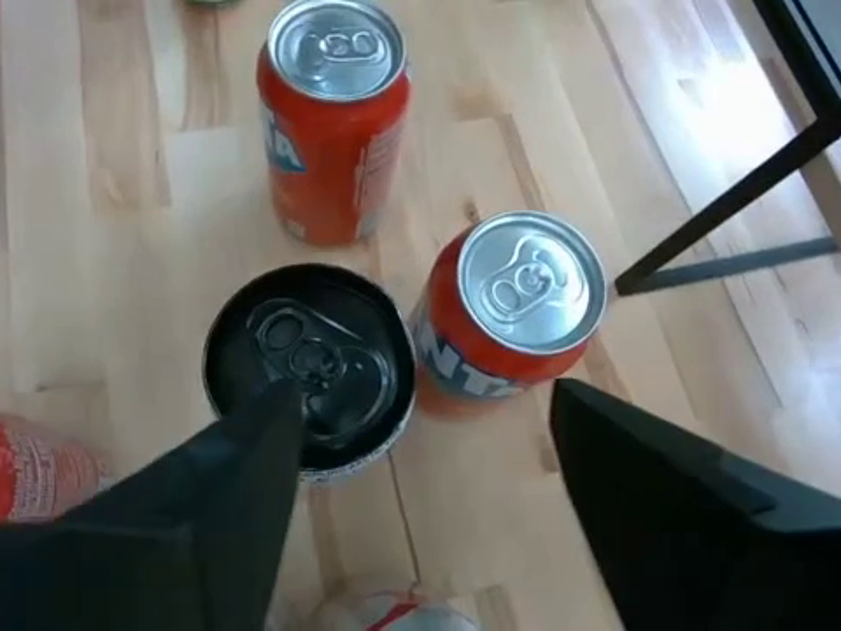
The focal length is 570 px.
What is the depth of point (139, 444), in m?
0.281
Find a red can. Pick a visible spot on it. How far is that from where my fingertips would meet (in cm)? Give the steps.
Where the fingertips would meet: pixel (443, 408), depth ≈ 10.9 cm
Red can: pixel (333, 85), depth ≈ 22.0 cm
Ahead = object depth - fingertip depth = 22.0 - 10.9 = 11.1 cm
Right of the fingertips ≈ -3.1 cm
Down from the fingertips ≈ -10.6 cm
Total distance = √(ahead² + right² + down²) = √(11.1² + (-3.1)² + (-10.6)²) = 15.7 cm
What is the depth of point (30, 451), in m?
0.190
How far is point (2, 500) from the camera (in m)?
0.169
